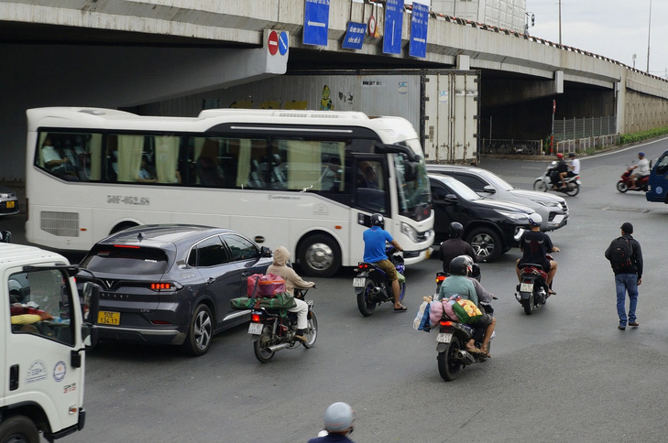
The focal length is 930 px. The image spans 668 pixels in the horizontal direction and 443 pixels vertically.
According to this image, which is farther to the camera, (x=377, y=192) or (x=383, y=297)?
(x=377, y=192)

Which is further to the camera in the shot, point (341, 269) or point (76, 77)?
point (76, 77)

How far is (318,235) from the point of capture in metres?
17.2

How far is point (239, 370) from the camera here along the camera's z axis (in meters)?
11.2

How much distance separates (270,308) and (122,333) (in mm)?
1820

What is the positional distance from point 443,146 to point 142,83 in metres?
9.58

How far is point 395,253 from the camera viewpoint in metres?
14.9

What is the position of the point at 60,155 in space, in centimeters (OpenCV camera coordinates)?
(-550, -134, 1858)

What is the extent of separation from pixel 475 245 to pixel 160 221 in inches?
253

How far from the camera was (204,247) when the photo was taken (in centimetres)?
1222

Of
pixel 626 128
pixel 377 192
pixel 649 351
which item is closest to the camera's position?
pixel 649 351

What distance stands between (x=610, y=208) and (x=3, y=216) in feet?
59.8

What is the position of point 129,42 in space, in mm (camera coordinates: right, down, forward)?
(-6128, -5372, 27548)

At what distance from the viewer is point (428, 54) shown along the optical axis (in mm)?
38071

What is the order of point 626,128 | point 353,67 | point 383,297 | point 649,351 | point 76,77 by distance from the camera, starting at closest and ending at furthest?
point 649,351
point 383,297
point 76,77
point 353,67
point 626,128

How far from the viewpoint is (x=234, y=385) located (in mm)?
10535

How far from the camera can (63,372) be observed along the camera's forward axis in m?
7.69

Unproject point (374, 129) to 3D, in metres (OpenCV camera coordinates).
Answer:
(0.74, -1.70, 16.98)

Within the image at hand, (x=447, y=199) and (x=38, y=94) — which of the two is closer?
(x=447, y=199)

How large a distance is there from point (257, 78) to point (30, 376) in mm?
21772

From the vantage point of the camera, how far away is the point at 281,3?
27584mm

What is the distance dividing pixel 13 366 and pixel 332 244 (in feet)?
33.8

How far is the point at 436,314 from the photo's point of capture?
10647 millimetres
